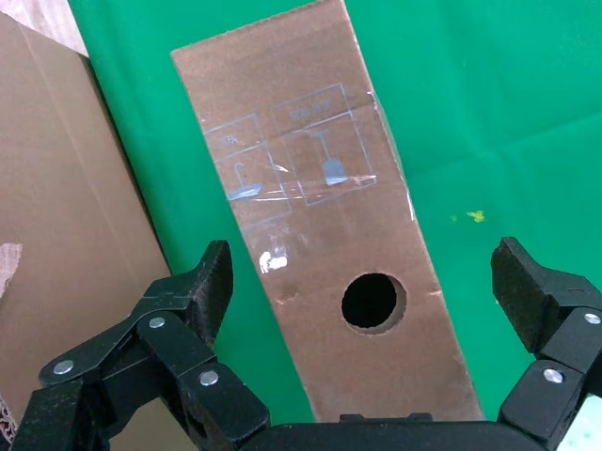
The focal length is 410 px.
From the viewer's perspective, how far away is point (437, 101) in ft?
1.11

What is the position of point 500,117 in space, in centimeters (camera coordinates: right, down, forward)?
(17.3, -9.3, 34.1)

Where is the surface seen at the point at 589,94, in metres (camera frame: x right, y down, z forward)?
(0.251, -0.115, 0.334)

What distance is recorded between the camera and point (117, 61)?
0.34 metres

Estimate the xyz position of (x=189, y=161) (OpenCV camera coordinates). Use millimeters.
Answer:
(-93, -54, 353)

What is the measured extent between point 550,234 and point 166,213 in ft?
1.14

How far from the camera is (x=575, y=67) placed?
0.33 meters

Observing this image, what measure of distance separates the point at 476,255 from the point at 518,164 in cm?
8.9

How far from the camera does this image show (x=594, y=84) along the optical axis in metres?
0.33

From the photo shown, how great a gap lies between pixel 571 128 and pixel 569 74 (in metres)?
0.04

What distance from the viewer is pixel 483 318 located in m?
0.38

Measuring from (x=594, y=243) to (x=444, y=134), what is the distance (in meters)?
0.18

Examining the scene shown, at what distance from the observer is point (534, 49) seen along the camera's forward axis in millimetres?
329

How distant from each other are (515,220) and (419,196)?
93 millimetres

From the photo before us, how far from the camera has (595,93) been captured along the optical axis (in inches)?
13.15

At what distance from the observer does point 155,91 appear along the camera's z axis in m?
0.34

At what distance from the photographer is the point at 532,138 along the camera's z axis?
34.3 centimetres

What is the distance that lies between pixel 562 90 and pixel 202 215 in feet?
1.08
